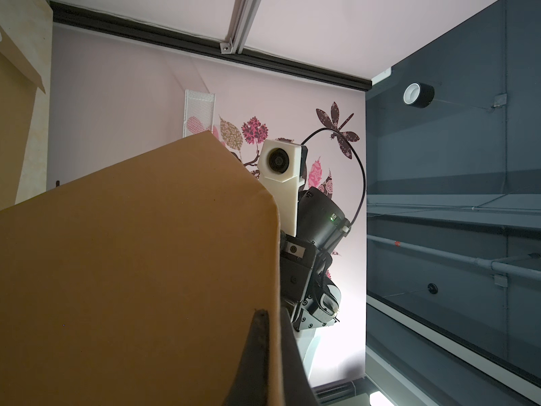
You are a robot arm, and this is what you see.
Checking: how far is the surface at (64, 366) from my camera right now?
[a] 10 cm
[b] 17 cm
[c] 3 cm
[d] 6 cm
-> a
Identify whichever of the surface at (508, 168) and the surface at (284, 373) lies farther from the camera.
[a] the surface at (508, 168)
[b] the surface at (284, 373)
-> a
Out of the surface at (278, 62) and the surface at (35, 349), which one is the farther away?
[a] the surface at (35, 349)
[b] the surface at (278, 62)
-> b
distance camera the surface at (288, 369)
[a] 10 cm
[b] 7 cm
-> b
